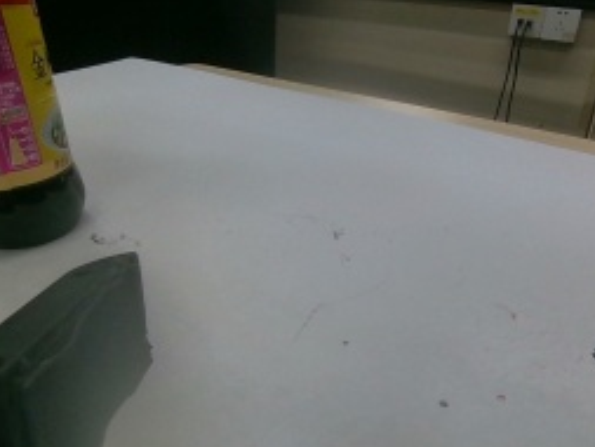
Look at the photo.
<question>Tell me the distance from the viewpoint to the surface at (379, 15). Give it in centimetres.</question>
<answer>The camera is 155.3 cm from the surface at (379, 15).</answer>
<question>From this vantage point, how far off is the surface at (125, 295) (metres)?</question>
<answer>The surface at (125, 295) sits about 0.079 m away.</answer>
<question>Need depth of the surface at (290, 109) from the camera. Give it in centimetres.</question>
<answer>It's 48.7 cm away.</answer>
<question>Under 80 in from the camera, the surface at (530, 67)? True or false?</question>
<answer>True</answer>
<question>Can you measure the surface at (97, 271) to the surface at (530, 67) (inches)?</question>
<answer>It comes to 60.5 in.</answer>
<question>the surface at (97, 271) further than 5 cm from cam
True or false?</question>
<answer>True</answer>
